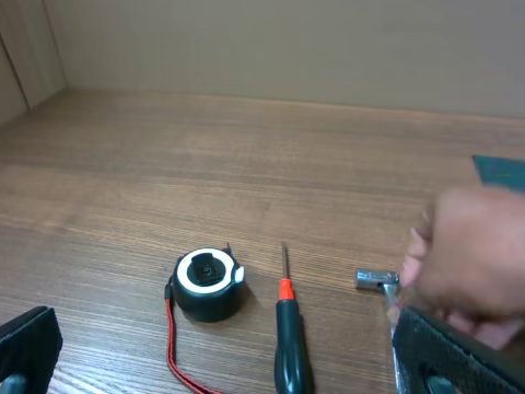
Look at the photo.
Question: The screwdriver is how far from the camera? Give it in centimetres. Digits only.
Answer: 22.5

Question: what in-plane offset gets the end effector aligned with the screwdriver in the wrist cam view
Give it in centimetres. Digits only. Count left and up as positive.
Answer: (-3.9, -12.4)

